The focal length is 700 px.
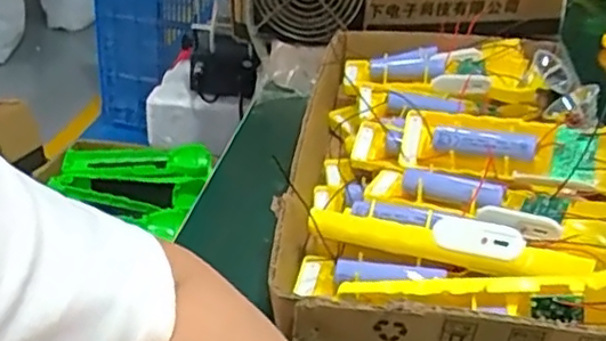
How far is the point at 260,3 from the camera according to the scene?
2.356 ft

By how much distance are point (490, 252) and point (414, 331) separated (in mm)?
73

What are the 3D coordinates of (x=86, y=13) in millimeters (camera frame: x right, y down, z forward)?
(-862, -627, 2750)

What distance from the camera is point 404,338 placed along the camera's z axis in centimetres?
36.7

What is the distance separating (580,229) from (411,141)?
128 millimetres

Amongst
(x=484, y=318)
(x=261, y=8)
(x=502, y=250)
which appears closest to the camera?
(x=484, y=318)

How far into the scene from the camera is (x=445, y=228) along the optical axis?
412 mm

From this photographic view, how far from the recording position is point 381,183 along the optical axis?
506 millimetres

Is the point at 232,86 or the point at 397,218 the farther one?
the point at 232,86

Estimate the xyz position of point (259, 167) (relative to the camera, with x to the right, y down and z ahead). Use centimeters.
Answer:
(-3.7, -0.3, 59.1)

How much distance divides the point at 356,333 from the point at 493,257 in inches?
3.70

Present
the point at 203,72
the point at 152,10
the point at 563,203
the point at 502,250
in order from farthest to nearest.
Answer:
the point at 152,10 > the point at 203,72 > the point at 563,203 > the point at 502,250

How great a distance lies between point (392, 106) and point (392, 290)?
241 mm

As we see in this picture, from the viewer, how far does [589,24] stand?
115.1cm

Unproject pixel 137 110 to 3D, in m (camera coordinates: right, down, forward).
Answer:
(-0.504, -0.185, 2.113)

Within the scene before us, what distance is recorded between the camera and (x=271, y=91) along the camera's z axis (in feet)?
2.430

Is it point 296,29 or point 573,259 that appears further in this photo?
point 296,29

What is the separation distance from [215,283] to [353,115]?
309 mm

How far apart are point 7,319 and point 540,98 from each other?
1.666ft

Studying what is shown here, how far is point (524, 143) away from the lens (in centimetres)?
46.8

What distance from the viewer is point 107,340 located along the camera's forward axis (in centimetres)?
26.5

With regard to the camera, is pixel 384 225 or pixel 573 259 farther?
pixel 384 225

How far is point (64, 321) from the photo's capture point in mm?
253
